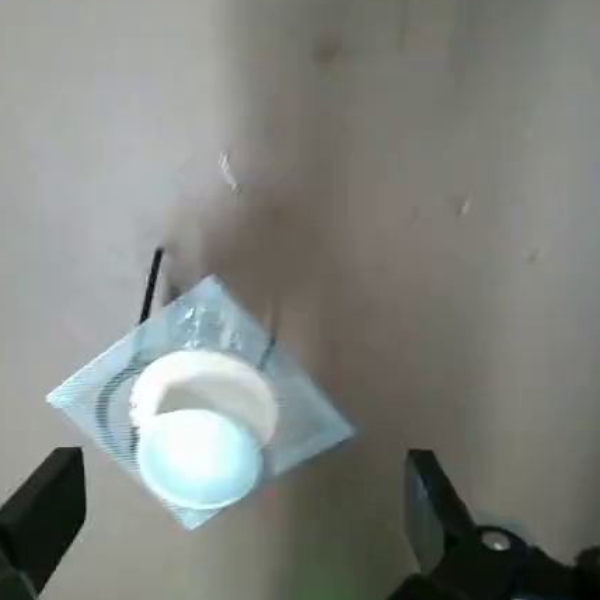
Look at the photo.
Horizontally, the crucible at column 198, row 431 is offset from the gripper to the left.
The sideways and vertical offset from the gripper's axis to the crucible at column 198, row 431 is 0.04 metres left and 0.05 metres down.
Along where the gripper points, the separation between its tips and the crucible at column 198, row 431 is 0.13 metres.
